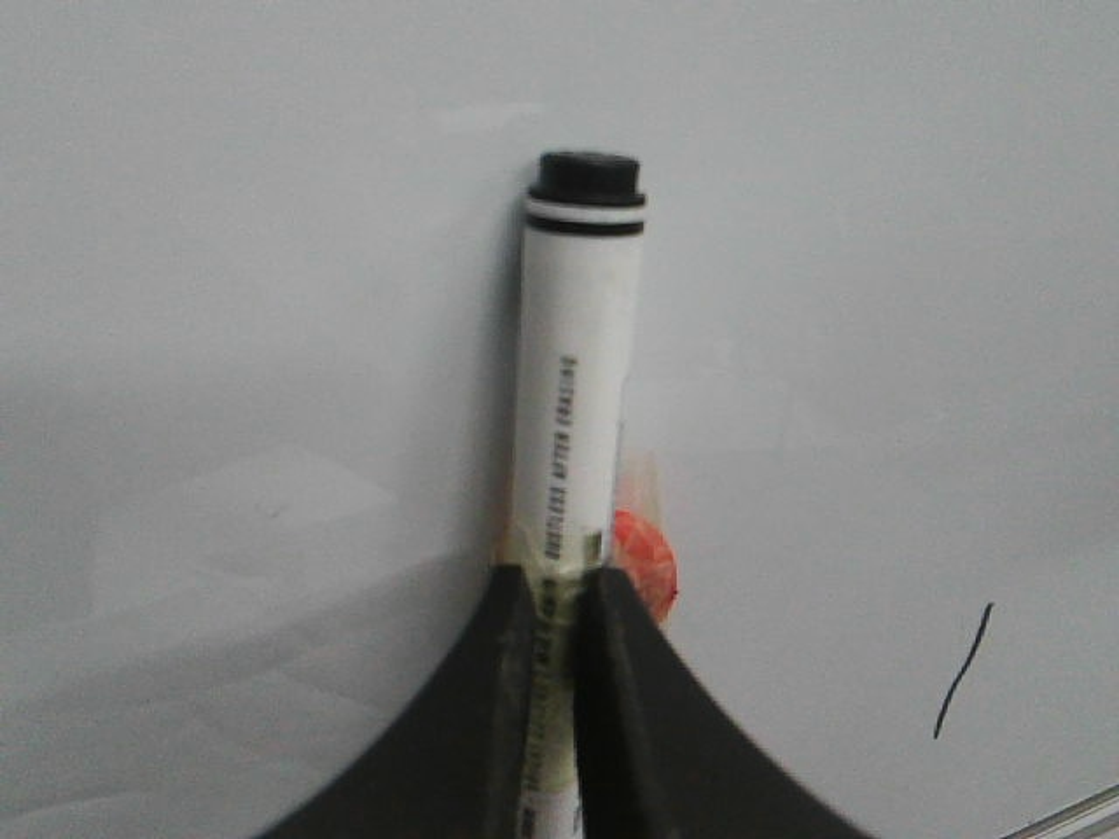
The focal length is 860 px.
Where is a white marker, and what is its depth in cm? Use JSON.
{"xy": [584, 208], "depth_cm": 9.3}
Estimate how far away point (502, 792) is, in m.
0.067
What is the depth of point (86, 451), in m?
0.101
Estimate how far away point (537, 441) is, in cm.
9.9
